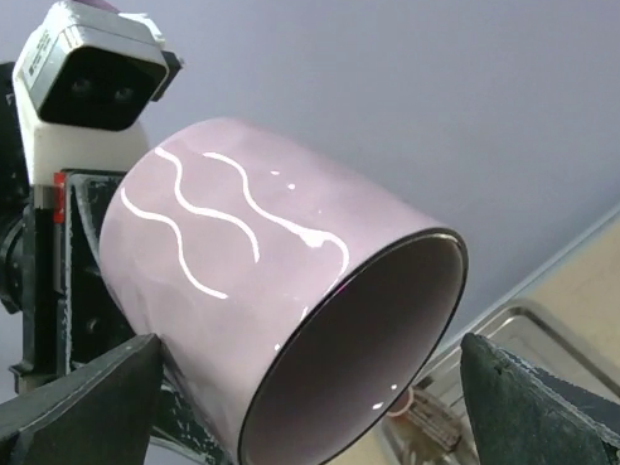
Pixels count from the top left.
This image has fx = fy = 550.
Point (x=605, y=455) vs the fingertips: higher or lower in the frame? Point (x=605, y=455) is lower in the frame.
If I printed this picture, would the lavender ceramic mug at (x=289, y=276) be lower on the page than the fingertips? No.
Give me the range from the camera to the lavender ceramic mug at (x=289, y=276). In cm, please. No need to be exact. Maybe 12 cm.
